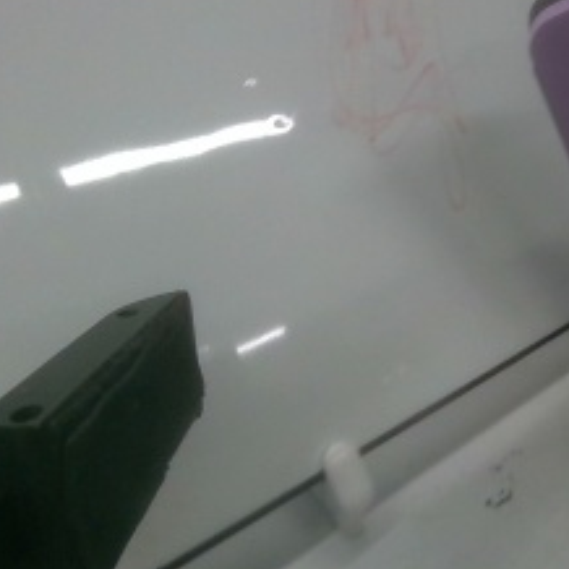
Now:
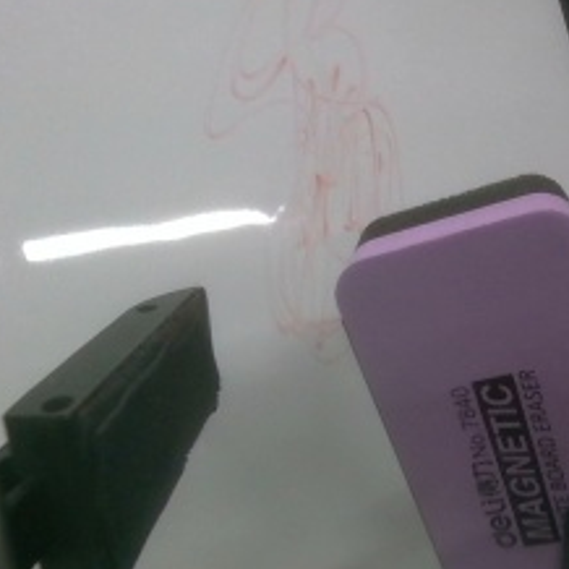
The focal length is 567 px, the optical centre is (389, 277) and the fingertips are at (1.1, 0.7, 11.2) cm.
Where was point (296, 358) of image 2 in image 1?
[354, 148]
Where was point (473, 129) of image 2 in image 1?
out of view
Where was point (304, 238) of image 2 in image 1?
[348, 42]
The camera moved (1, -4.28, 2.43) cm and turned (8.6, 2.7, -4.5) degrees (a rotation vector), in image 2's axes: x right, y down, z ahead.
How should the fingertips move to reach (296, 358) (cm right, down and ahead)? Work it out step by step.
Same point in image 1: (354, 148)
Lens distortion: small
Without the rotation = (354, 148) rotated by (-8.6, -2.7, 4.5) degrees = (335, 231)
Disparity in y = 231 - 358 = -127 px
Pixels from centre = 231 - 277 = -46 px
Depth = (focal length * move down - pixels from centre * move ahead) / disparity = (567 * (-4.28) - (-46) * 2.43) / (-127) = (-2426.76 - (-111.78)) / (-127) = -2314.98 / (-127) = 18.2 cm
Right of the camera = (x - centre x) * depth / focal length = (296 - 389) * 18.2 / 567 = -3.0 cm
Down from the camera = (y - centre y) * depth / focal length = (358 - 277) * 18.2 / 567 = 2.6 cm
Offset = (right, down, depth) - fingertips = (-3.0, 2.6, 18.2) - (1.1, 0.7, 11.2) = (-4.1, 1.9, 7.0) cm
Between the fingers? no
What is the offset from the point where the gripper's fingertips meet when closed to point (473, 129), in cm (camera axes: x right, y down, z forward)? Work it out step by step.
Same point in image 1: out of view, so can't triangulate
Depth by eye: about 26.4 cm
Right of the camera = (x - centre x) * depth / focal length = (473 - 389) * 26.4 / 567 = 3.9 cm
Down from the camera = (y - centre y) * depth / focal length = (129 - 277) * 26.4 / 567 = -6.9 cm
Offset = (right, down, depth) - fingertips = (3.9, -6.9, 26.4) - (1.1, 0.7, 11.2) = (2.8, -7.6, 15.2) cm
Between the fingers? no
